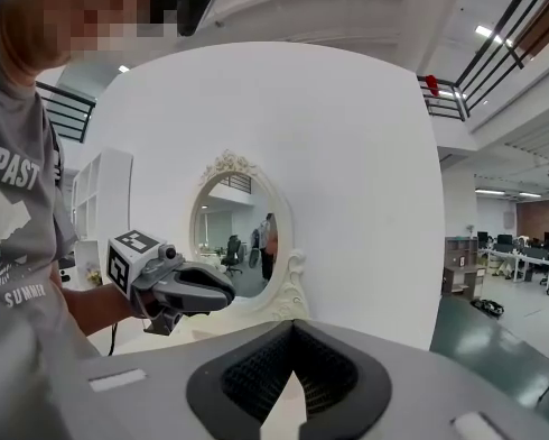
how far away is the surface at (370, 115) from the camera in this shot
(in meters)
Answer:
0.598
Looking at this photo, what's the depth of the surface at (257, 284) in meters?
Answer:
0.726
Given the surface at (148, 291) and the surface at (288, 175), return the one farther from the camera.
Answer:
surface at (288, 175)
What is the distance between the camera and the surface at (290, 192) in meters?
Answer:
0.696
